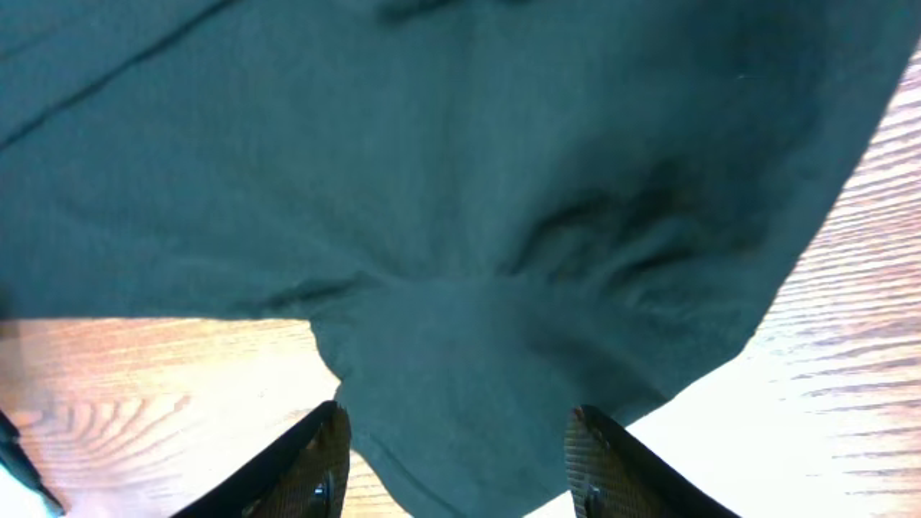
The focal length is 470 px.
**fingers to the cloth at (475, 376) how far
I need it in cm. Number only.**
13.4

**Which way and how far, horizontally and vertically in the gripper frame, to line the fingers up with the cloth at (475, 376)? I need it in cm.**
0.9 to the right, 7.5 down

